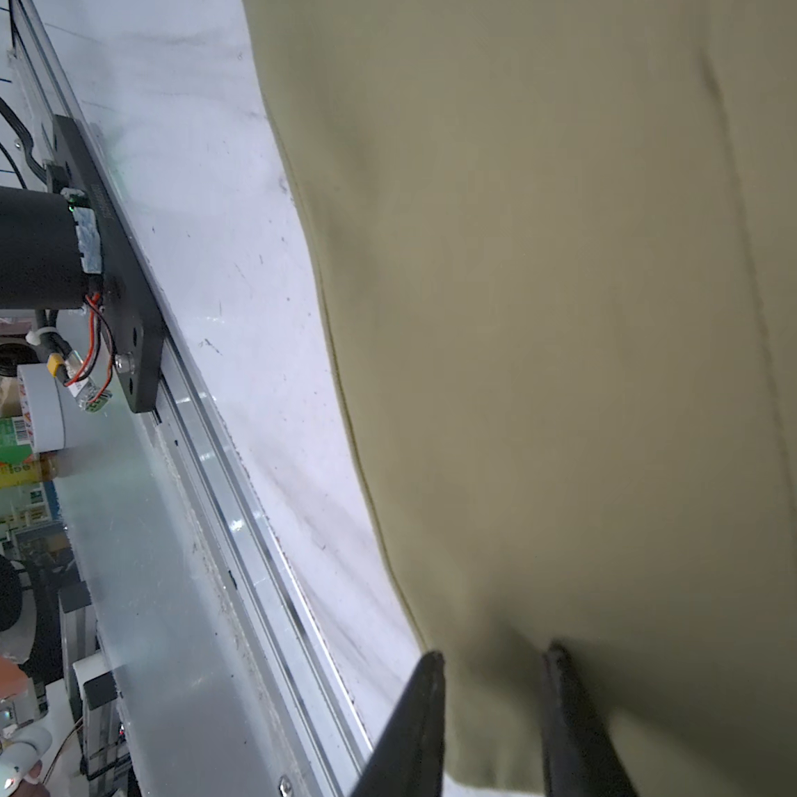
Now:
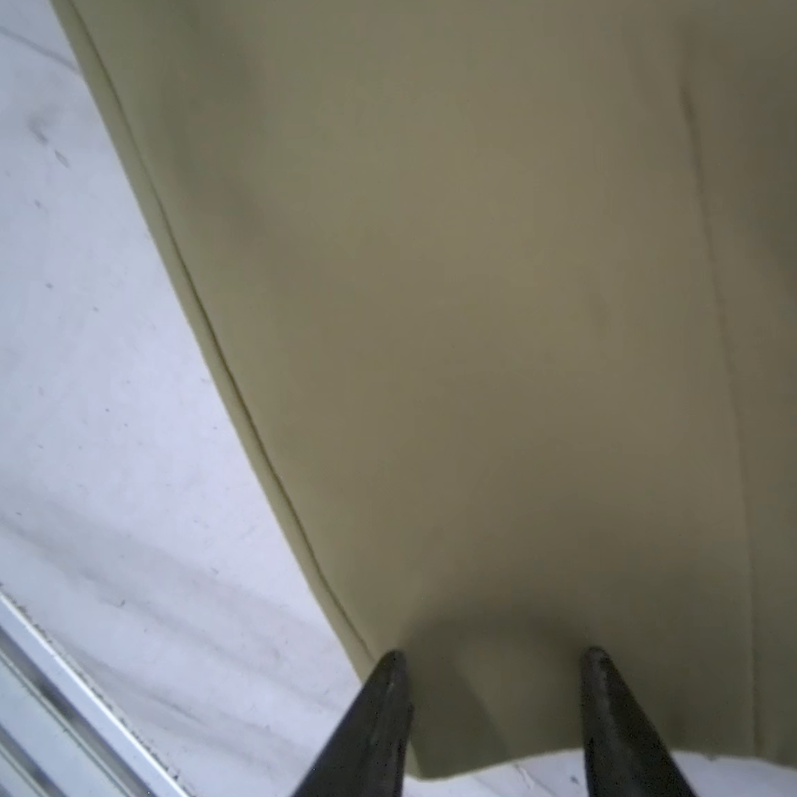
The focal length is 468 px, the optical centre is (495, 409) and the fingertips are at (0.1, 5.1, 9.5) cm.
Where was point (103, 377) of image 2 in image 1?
[311, 366]
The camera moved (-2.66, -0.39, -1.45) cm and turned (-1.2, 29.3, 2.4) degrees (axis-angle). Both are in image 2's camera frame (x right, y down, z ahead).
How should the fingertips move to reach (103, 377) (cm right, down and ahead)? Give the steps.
Same point in image 1: (311, 366)
Lens distortion: small
Without the rotation = (311, 366) rotated by (1.2, -29.3, -2.4) degrees = (-83, 351)
Shift in x = -83 − 103 = -186 px
Pixels from centre = -83 − 495 = -578 px
Depth = (focal length × move right − pixels from centre × move ahead) / shift = (468 × (-2.66) − (-578) × (-1.45)) / (-186) = (-1244.88 − 838.1) / (-186) = -2082.98 / (-186) = 11.2 cm
Right of the camera = (x − centre x) × depth / focal length = (103 − 495) × 11.2 / 468 = -9.4 cm
Down from the camera = (y − centre y) × depth / focal length = (377 − 409) × 11.2 / 468 = -0.8 cm
Offset = (right, down, depth) − fingertips = (-9.4, -0.8, 11.2) − (0.1, 5.1, 9.5) = (-9.5, -5.9, 1.7) cm
Between the fingers? no
